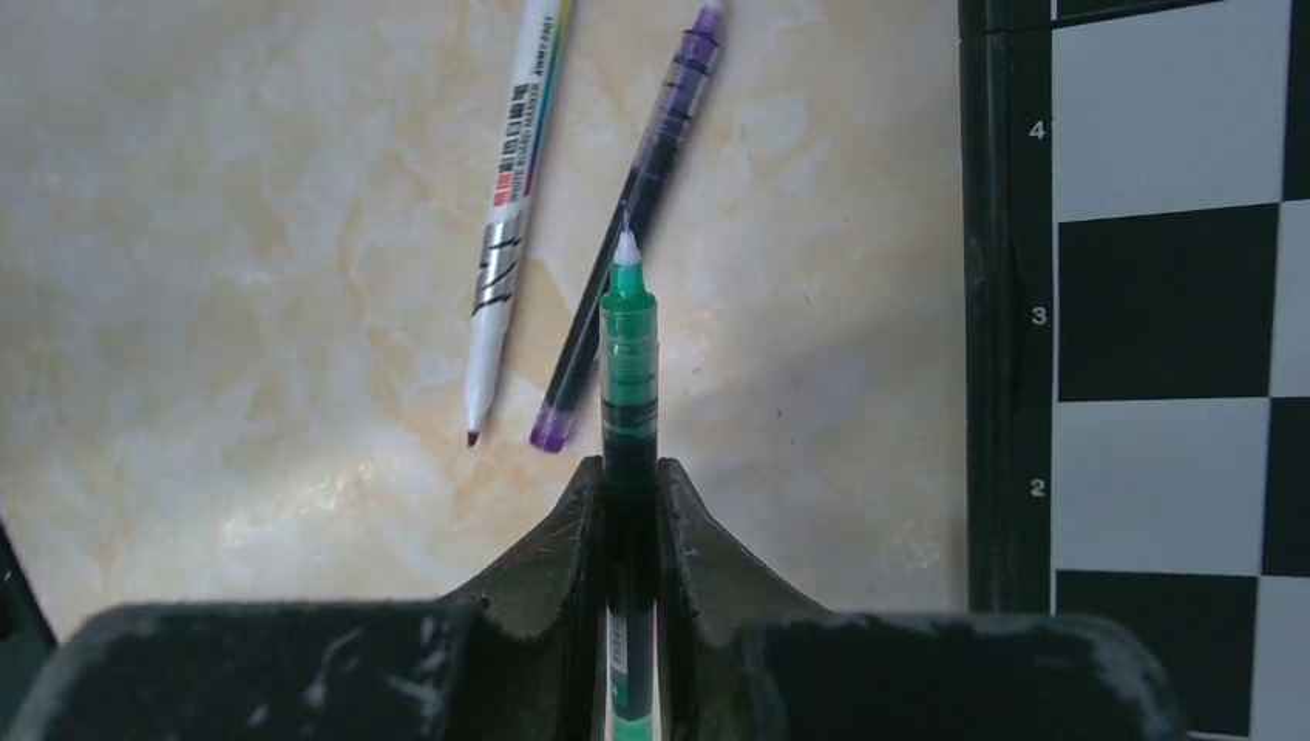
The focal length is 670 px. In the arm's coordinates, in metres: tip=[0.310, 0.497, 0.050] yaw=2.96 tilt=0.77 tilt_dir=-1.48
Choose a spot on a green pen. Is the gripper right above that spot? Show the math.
Green pen: pixel (627, 355)
Spot straight below the gripper: (667, 438)
Offset right in the picture ~ 0.008 m (measured in the arm's xy plane; from this camera angle, the point appears left of the landing spot)
Offset up in the picture ~ 0.029 m
Picture right, in the arm's axes = (cos(yaw), sin(yaw)) = (cos(2.96), sin(2.96)) = (-0.984, 0.181)
Picture up, in the arm's axes = (-sin(yaw), cos(yaw)) = (-0.181, -0.984)
Move = offset right * picture right + offset up * picture up = 0.008 * (-0.984, 0.181) + 0.029 * (-0.181, -0.984) = (-0.013, -0.027) m
New position = tip + move = (0.310, 0.497) + (-0.013, -0.027) = (0.297, 0.470) m
Distance to move = sqrt((-0.013)**2 + (-0.027)**2) = 0.030 m
Lined up (within 0.02 m)? 0.030 >= 0.02, so no
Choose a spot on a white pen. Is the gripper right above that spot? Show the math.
White pen: pixel (510, 232)
Spot straight below the gripper: (667, 438)
Offset right in the picture ~ -0.039 m
Offset up in the picture ~ 0.054 m
Picture right, in the arm's axes = (cos(yaw), sin(yaw)) = (cos(2.96), sin(2.96)) = (-0.984, 0.181)
Picture up, in the arm's axes = (-sin(yaw), cos(yaw)) = (-0.181, -0.984)
Move = offset right * picture right + offset up * picture up = -0.039 * (-0.984, 0.181) + 0.054 * (-0.181, -0.984) = (0.029, -0.060) m
New position = tip + move = (0.310, 0.497) + (0.029, -0.060) = (0.339, 0.437) m
Distance to move = sqrt(0.029**2 + (-0.060)**2) = 0.067 m
Lined up (within 0.02 m)? 0.067 >= 0.02, so no
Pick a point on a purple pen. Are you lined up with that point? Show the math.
Purple pen: pixel (655, 158)
Spot straight below the gripper: (667, 438)
Offset right in the picture ~ -0.001 m
Offset up in the picture ~ 0.070 m
Picture right, in the arm's axes = (cos(yaw), sin(yaw)) = (cos(2.96), sin(2.96)) = (-0.984, 0.181)
Picture up, in the arm's axes = (-sin(yaw), cos(yaw)) = (-0.181, -0.984)
Move = offset right * picture right + offset up * picture up = -0.001 * (-0.984, 0.181) + 0.070 * (-0.181, -0.984) = (-0.012, -0.069) m
New position = tip + move = (0.310, 0.497) + (-0.012, -0.069) = (0.298, 0.428) m
Distance to move = sqrt((-0.012)**2 + (-0.069)**2) = 0.070 m
Lined up (within 0.02 m)? 0.070 >= 0.02, so no
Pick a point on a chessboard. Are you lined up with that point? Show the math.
Chessboard: pixel (1143, 309)
Spot straight below the gripper: (667, 438)
Offset right in the picture ~ 0.098 m
Offset up in the picture ~ 0.036 m
Picture right, in the arm's axes = (cos(yaw), sin(yaw)) = (cos(2.96), sin(2.96)) = (-0.984, 0.181)
Picture up, in the arm's axes = (-sin(yaw), cos(yaw)) = (-0.181, -0.984)
Move = offset right * picture right + offset up * picture up = 0.098 * (-0.984, 0.181) + 0.036 * (-0.181, -0.984) = (-0.103, -0.018) m
New position = tip + move = (0.310, 0.497) + (-0.103, -0.018) = (0.207, 0.479) m
Distance to move = sqrt((-0.103)**2 + (-0.018)**2) = 0.105 m
Lined up (within 0.02 m)? 0.105 >= 0.02, so no
